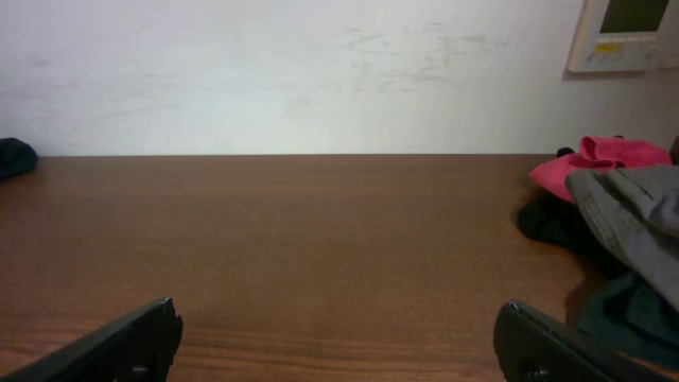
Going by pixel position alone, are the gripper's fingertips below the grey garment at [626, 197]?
Yes.

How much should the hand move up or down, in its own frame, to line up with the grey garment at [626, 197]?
Down 3.2 in.

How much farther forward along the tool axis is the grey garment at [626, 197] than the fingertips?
9.6 in.

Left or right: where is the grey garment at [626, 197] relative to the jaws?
Right.

